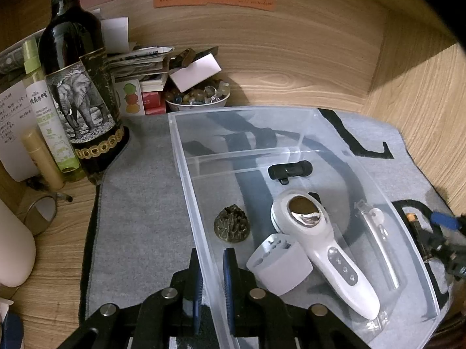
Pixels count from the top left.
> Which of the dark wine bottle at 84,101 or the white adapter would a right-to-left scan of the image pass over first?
The white adapter.
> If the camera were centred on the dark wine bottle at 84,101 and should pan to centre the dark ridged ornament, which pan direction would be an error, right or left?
Left.
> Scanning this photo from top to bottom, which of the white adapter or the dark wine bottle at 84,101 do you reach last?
The white adapter.
